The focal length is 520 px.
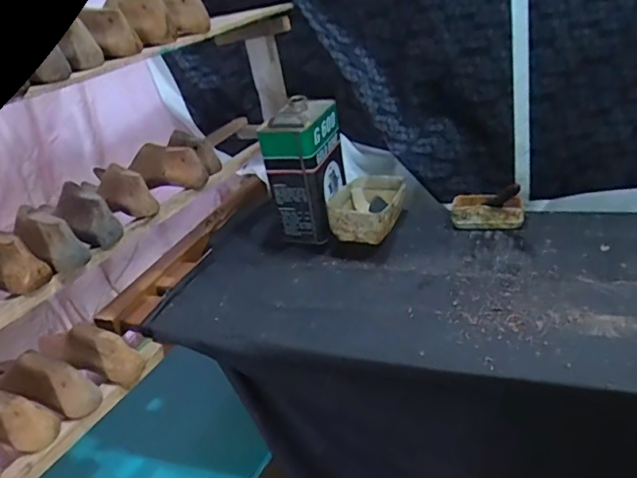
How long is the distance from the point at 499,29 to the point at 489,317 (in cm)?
64.0

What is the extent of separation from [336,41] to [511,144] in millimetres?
443

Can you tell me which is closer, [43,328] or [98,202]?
[98,202]

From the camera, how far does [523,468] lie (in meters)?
0.715

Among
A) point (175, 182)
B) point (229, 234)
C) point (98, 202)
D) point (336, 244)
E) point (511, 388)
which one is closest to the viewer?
point (511, 388)

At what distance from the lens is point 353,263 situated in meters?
0.995

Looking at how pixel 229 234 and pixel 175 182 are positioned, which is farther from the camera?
pixel 229 234

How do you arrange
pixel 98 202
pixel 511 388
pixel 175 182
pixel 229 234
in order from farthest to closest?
pixel 229 234 > pixel 175 182 > pixel 98 202 > pixel 511 388

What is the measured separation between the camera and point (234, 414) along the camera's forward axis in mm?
919

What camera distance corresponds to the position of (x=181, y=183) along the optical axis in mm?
903

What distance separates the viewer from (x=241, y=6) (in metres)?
1.202

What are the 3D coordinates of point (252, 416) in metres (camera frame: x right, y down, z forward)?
(-0.118, 0.315, 0.920)

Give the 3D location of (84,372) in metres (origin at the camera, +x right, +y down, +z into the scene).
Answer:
(-0.362, 0.207, 0.804)

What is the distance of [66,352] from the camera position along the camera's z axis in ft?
2.597

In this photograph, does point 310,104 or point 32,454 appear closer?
point 32,454

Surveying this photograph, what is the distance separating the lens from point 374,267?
3.166ft

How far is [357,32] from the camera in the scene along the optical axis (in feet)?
3.892

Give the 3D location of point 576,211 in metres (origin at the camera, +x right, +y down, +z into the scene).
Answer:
(0.489, -0.052, 0.984)

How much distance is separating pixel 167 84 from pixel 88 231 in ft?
2.560

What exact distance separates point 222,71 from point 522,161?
0.742 m

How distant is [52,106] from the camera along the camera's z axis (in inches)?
49.75

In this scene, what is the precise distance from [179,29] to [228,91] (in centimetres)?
44.5

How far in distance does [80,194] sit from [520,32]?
845 millimetres
